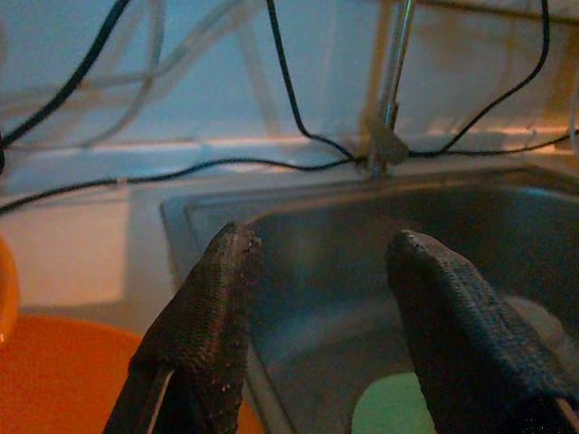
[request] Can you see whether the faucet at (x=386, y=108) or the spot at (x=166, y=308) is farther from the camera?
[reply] the faucet at (x=386, y=108)
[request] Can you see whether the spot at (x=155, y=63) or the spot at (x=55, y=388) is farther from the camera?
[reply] the spot at (x=155, y=63)
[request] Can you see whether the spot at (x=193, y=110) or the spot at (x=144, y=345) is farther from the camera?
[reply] the spot at (x=193, y=110)
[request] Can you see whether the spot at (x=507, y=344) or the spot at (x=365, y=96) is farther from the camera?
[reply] the spot at (x=365, y=96)
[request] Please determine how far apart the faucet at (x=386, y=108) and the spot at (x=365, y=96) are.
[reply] approximately 5.4cm
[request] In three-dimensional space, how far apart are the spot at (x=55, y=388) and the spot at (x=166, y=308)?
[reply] approximately 13.4cm
